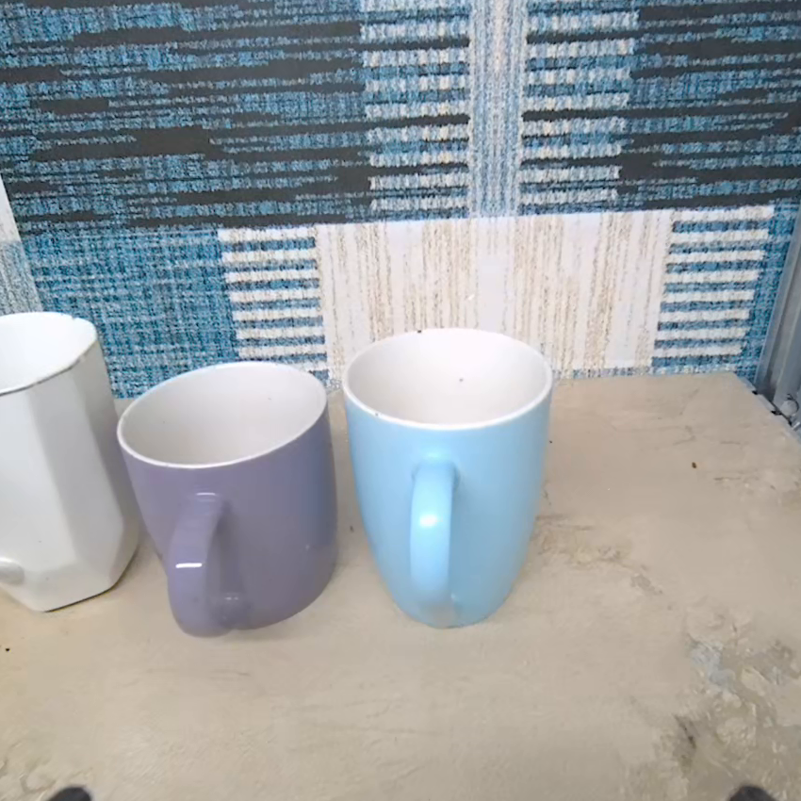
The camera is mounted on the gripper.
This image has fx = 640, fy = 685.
To approach the mug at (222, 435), should a gripper at the image's centre head right or left in the picture? -> Left
Pushing the mug leftward: does that bring it nearer the image centre? -> No
